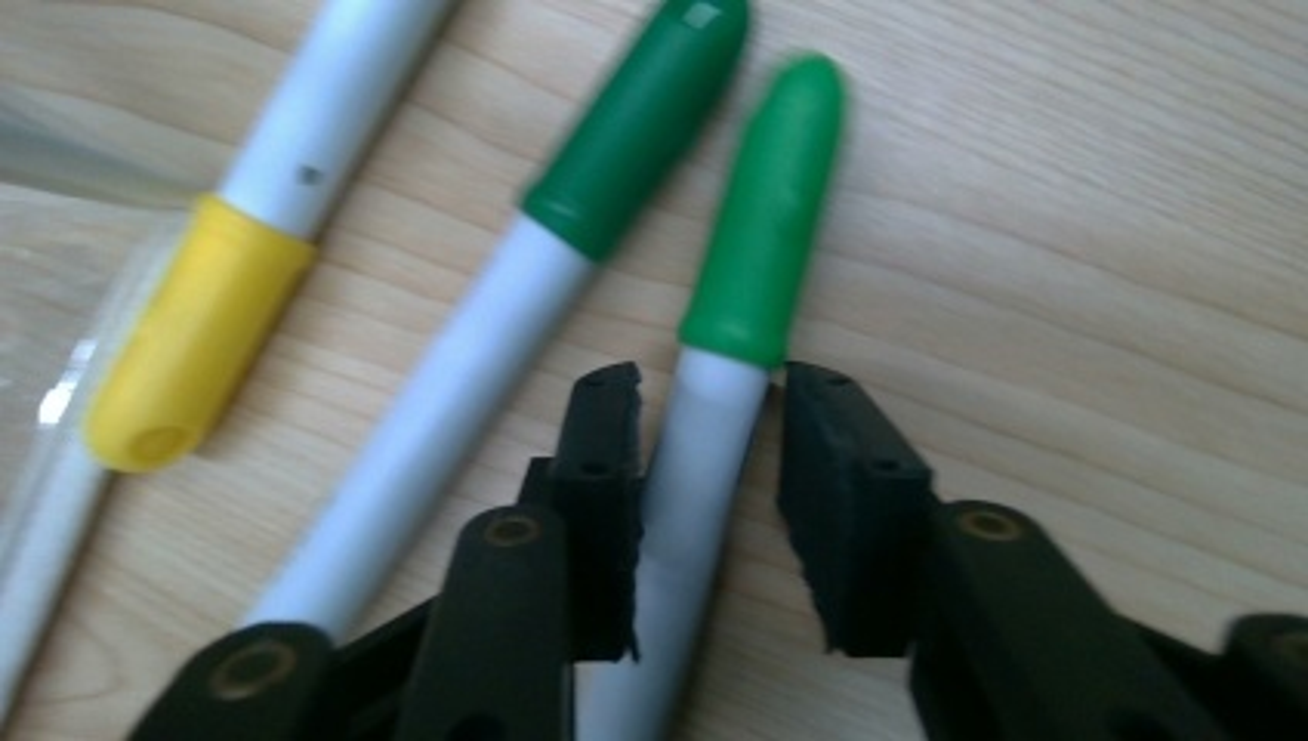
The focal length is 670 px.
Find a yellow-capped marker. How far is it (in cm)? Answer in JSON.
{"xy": [186, 350], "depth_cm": 10.6}
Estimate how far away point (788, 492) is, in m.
0.094
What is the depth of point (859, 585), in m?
0.072
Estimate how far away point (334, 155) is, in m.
0.110
